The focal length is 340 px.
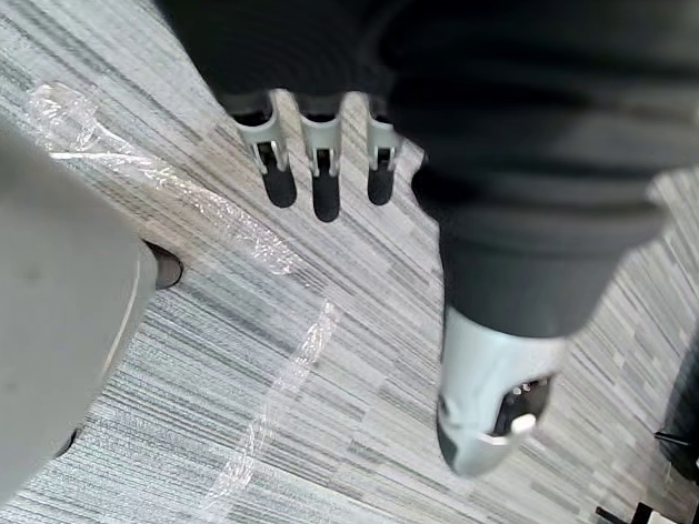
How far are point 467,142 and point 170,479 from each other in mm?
659

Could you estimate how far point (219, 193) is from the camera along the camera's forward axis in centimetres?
55.1

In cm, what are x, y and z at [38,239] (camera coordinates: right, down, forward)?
(-13.3, -1.0, 14.8)

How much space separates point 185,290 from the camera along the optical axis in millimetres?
532

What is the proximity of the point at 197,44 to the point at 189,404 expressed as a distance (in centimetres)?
57.7

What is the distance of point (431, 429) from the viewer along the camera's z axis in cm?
77.2

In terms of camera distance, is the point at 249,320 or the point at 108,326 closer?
the point at 108,326

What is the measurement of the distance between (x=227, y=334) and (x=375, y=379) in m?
0.316

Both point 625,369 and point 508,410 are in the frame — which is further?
point 625,369

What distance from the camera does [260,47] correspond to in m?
0.076

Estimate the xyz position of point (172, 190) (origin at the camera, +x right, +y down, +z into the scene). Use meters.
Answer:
(-0.266, -0.108, 0.521)

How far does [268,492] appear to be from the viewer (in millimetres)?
594

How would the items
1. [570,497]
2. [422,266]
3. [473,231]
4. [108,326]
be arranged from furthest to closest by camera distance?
[570,497], [422,266], [108,326], [473,231]

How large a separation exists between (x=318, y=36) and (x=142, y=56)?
579 mm

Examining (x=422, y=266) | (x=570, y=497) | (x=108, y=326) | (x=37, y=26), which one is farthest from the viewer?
(x=570, y=497)

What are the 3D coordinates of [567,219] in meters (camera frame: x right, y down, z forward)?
(0.036, -0.007, 0.055)

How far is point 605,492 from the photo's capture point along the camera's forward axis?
118.5 centimetres

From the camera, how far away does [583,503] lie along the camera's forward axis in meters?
1.115

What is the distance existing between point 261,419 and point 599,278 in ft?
2.062

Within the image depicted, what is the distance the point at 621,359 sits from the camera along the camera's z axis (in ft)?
3.994

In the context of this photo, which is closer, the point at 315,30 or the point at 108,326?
the point at 315,30

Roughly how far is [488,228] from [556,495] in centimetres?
137.5

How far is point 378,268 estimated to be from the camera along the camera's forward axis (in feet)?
2.288
